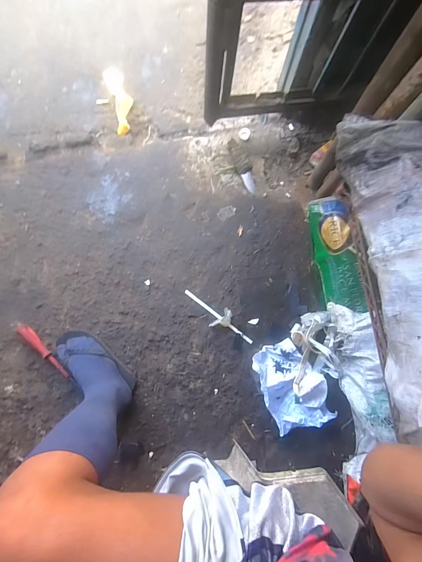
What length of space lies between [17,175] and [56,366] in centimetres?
60.0

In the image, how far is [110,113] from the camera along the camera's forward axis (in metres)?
1.156

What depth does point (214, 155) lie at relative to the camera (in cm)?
93.9

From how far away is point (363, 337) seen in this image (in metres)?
0.689

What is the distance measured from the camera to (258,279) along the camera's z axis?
2.841ft

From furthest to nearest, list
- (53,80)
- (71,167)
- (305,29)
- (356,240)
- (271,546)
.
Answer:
(53,80) → (71,167) → (305,29) → (356,240) → (271,546)

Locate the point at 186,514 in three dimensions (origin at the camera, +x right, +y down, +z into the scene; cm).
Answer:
(-3.3, 32.0, 37.2)

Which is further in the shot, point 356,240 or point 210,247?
point 210,247

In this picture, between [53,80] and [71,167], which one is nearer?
[71,167]

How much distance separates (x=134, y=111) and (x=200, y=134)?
1.246 ft

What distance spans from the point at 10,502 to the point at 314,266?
2.671 ft

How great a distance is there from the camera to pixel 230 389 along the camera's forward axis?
2.644ft

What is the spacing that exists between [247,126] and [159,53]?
1.976 ft

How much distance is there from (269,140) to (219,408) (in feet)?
2.801

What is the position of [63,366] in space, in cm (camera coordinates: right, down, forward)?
(-40.3, 23.8, 78.8)

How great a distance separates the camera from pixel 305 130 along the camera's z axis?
0.984m

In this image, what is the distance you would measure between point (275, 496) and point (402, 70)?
757mm

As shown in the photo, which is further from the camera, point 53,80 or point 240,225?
point 53,80

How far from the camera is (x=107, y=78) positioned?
3.838 ft

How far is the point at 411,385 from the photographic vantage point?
0.436m

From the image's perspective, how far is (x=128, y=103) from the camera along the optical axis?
3.798 feet

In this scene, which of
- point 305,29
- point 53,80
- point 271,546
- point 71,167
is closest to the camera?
point 271,546

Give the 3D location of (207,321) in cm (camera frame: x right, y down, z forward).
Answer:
(-0.8, 12.4, 84.0)
